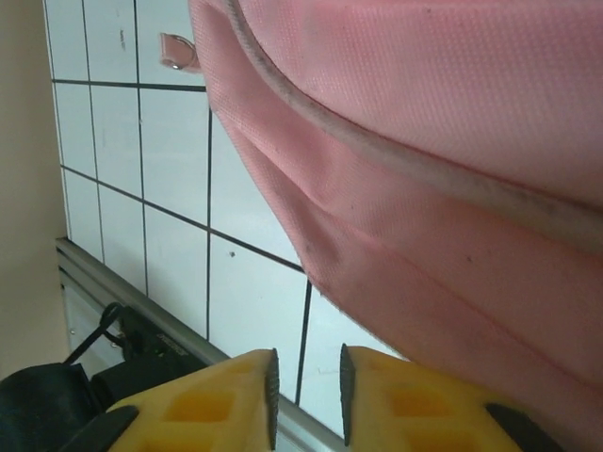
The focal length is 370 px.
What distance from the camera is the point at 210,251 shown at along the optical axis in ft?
0.936

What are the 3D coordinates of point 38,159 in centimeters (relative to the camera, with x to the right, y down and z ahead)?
(-33.8, -9.1, 47.4)

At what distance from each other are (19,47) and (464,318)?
1.833ft

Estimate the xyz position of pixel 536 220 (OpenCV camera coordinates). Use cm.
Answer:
(4.0, -0.2, 6.3)

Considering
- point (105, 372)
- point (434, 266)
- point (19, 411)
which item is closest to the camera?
point (434, 266)

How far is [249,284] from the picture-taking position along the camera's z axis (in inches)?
10.28

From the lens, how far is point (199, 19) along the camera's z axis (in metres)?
0.106

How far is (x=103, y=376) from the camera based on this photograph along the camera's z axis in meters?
0.298

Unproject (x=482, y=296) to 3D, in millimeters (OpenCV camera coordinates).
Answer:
(37, 13, 74)

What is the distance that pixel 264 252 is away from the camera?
0.245 metres

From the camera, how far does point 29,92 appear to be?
17.67 inches

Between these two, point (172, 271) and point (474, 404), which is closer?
point (474, 404)

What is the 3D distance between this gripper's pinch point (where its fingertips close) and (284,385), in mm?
178

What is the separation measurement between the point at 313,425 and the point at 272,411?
18.2 cm

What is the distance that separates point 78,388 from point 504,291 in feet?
0.996

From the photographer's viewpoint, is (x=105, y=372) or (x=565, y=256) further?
(x=105, y=372)

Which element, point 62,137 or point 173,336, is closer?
point 173,336

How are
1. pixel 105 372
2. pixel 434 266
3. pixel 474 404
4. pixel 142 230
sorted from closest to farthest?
pixel 474 404, pixel 434 266, pixel 105 372, pixel 142 230

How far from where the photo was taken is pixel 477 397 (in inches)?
2.53

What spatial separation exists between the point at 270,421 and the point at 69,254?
20.25 inches

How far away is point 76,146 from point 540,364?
480 mm

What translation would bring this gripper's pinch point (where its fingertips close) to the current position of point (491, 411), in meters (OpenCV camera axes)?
(0.029, -0.005, -0.033)

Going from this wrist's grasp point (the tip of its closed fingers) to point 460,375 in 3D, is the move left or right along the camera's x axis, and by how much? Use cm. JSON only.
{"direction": "right", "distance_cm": 3.1}

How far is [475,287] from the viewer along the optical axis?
76 millimetres

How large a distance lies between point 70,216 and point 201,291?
0.286 m

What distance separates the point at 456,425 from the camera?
2.25 inches

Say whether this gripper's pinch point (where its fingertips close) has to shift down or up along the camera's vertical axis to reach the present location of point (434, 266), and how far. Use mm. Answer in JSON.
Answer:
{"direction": "up", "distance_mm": 26}
